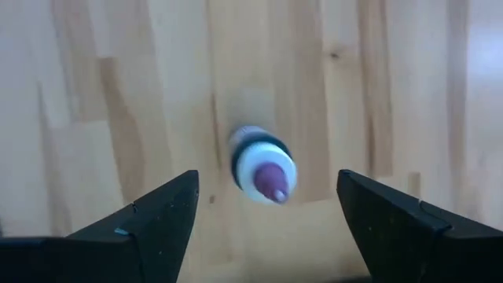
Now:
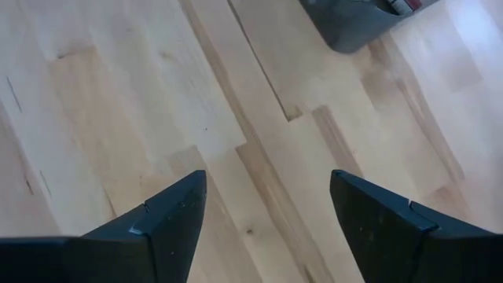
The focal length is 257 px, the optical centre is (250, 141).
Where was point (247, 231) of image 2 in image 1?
[332, 54]
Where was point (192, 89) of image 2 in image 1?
out of view
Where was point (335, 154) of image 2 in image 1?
[454, 14]
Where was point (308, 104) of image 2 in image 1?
out of view
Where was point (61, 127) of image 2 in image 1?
out of view
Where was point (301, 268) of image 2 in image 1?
[369, 114]
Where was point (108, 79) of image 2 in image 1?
out of view
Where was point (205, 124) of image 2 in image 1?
out of view
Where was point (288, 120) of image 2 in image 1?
out of view
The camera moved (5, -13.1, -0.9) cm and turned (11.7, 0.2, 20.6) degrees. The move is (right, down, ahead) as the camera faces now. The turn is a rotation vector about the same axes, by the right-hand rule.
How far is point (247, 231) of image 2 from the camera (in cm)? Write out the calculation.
Match in image 1: (332, 54)
Lens distortion: small
With the camera's turn undone = (332, 54) rotated by (-11.7, -0.2, -20.6) degrees = (302, 87)
Parallax in y = 87 − 231 = -144 px
Pixels from centre = 87 − 141 = -54 px
Depth = (focal length × move down − pixels from centre × move ahead) ÷ parallax = (257 × (-13.1) − (-54) × (-0.9)) ÷ (-144) = (-3366.7 − 48.6) ÷ (-144) = -3415.3 ÷ (-144) = 23.7 cm
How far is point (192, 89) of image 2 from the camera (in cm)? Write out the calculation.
Match in image 1: out of view, so can't triangulate
Depth ≈ 24.2 cm
